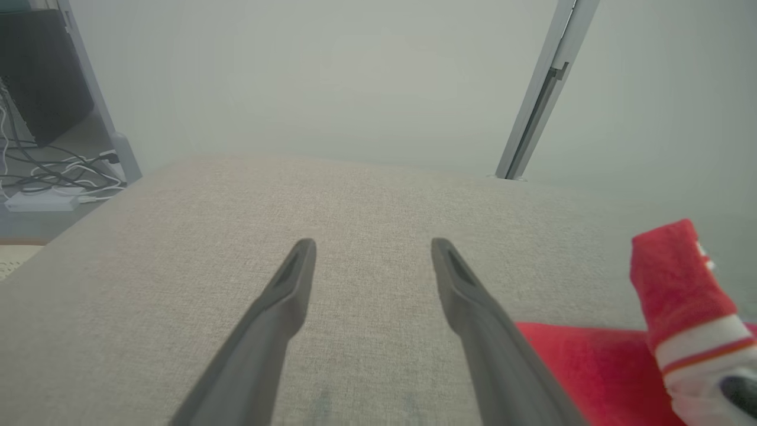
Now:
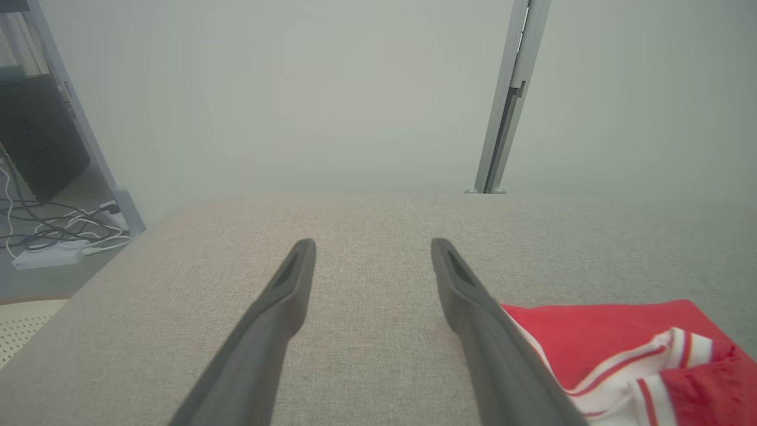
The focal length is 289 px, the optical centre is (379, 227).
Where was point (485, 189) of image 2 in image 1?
[507, 176]
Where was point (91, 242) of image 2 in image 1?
[87, 191]
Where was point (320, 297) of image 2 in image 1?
[327, 274]
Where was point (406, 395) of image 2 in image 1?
[423, 403]
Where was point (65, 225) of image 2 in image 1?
[62, 170]
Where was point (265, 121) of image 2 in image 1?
[278, 77]
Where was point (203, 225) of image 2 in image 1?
[200, 179]
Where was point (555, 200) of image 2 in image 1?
[591, 195]
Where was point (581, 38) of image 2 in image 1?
[636, 21]
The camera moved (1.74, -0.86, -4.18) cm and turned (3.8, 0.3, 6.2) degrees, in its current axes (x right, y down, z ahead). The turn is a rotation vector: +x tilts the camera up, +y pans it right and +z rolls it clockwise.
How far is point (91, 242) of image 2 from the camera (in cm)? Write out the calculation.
Match in image 1: (87, 191)
Lens distortion: too large to triangulate
Depth ≈ 96.6 cm
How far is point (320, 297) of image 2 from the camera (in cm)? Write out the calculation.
Match in image 1: (327, 274)
Lens distortion: small
Corrected for the turn = (327, 274) rotated by (-3.8, -0.3, -6.2) degrees = (331, 299)
Shift in x = 331 - 320 = 11 px
Pixels from centre = 331 - 379 = -48 px
Depth = (focal length · move right - pixels from centre · move ahead) / shift = (289 · 1.74 - (-48) · (-4.18)) / 11 = (502.86 - 200.64) / 11 = 302.22 / 11 = 27.5 cm
